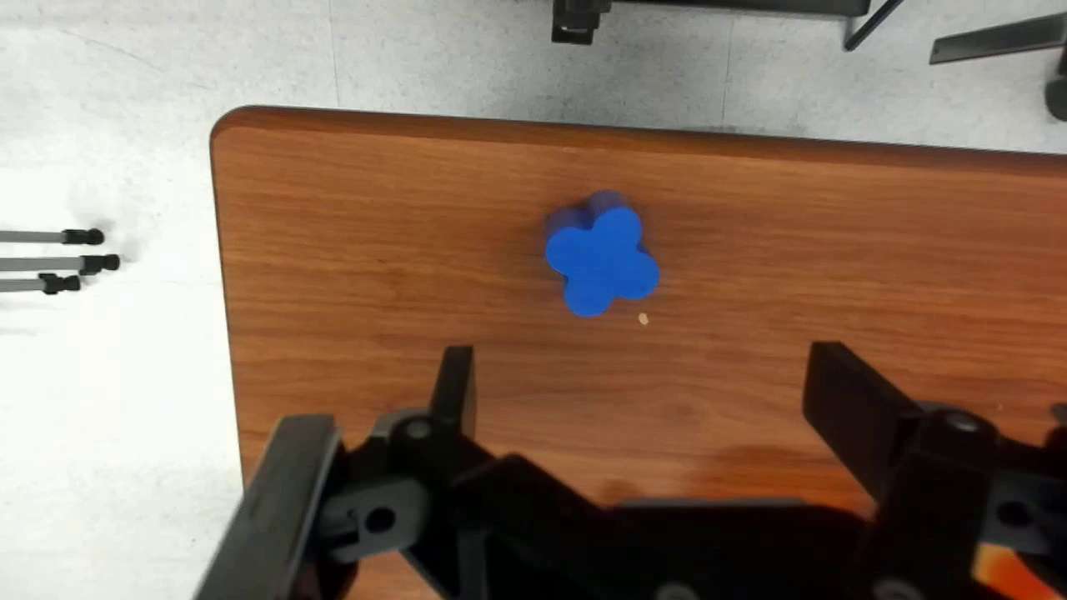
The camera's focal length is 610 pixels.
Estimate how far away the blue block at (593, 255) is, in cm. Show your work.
Real size ≈ 3.4 cm
Opposite edges: (555, 270), (642, 236)
Apparent size = √((642 - 555)² + (270 - 236)²) = 93 px
Depth = focal length × real size / apparent size = 610 × 3.4 / 93 = 22.3 cm
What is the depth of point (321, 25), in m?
0.954
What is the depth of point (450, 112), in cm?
98.9
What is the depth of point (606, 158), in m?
0.250
